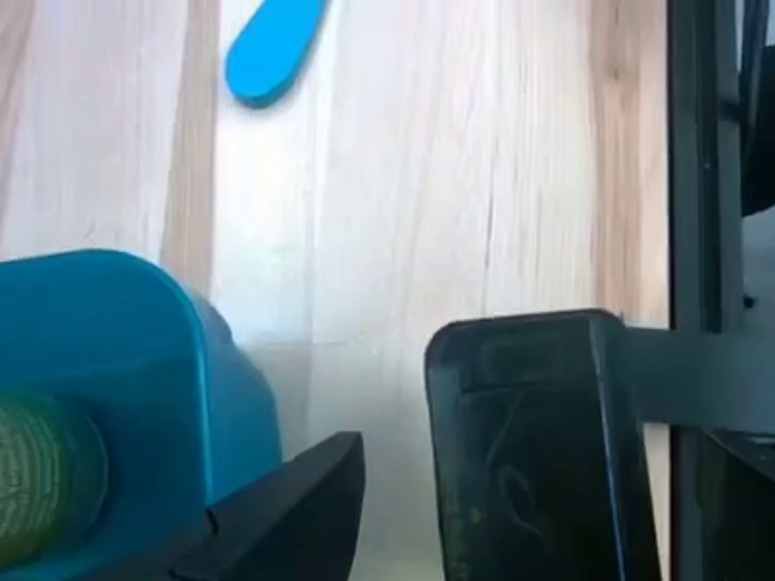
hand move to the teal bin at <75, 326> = left: 9.7 centimeters, up: 1.6 centimeters and forward: 2.9 centimeters
